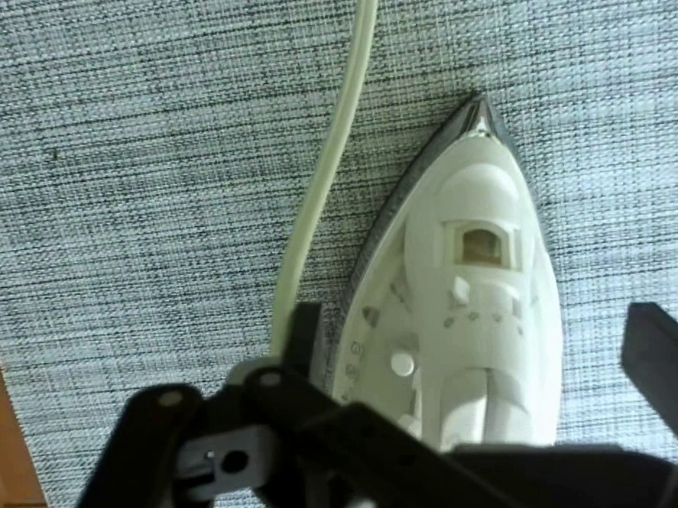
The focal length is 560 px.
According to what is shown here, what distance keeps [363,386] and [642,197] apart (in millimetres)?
161

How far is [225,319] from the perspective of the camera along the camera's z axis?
11.99 inches

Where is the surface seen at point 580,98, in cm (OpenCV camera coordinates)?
(11.2, -7.2, 25.3)

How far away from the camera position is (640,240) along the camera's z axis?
26.9cm

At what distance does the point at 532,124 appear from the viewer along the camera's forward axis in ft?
0.848

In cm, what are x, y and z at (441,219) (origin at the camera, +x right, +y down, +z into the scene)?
(4.0, -1.3, 21.8)

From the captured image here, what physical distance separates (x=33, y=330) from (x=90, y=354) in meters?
0.033

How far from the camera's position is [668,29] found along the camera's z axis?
24.0 cm

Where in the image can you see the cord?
(328, 164)

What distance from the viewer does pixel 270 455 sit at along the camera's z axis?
0.117m

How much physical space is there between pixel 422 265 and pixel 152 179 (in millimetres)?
148

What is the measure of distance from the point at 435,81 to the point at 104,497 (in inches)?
8.76

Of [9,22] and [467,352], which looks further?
[9,22]

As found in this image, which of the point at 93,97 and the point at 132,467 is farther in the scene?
the point at 93,97

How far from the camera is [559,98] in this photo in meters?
0.254

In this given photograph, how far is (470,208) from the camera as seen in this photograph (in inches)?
8.26

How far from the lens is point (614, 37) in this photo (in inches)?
9.59

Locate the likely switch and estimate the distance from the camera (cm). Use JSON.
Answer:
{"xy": [461, 290], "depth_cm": 19.5}

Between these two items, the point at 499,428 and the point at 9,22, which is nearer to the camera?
the point at 499,428
